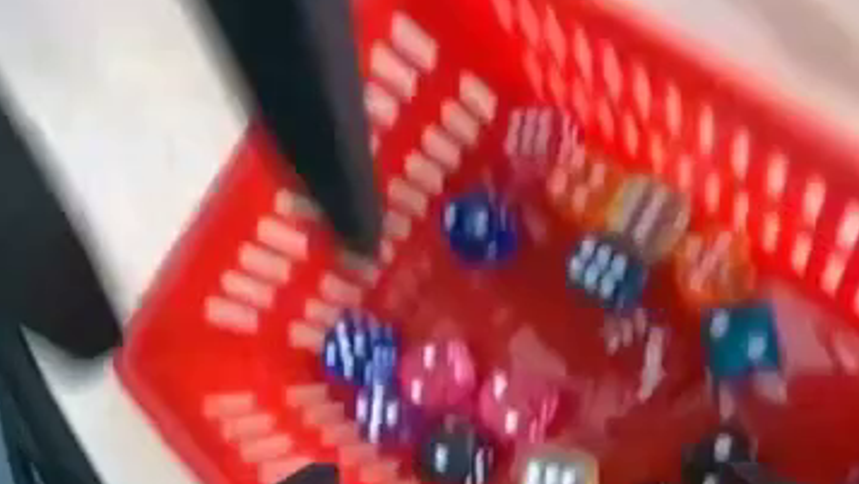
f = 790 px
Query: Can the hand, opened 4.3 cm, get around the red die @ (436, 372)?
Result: yes
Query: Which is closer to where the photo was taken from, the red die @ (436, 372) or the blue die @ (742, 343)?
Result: the blue die
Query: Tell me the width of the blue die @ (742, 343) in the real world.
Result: 1.3 cm
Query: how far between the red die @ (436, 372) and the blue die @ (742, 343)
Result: 6.9 cm
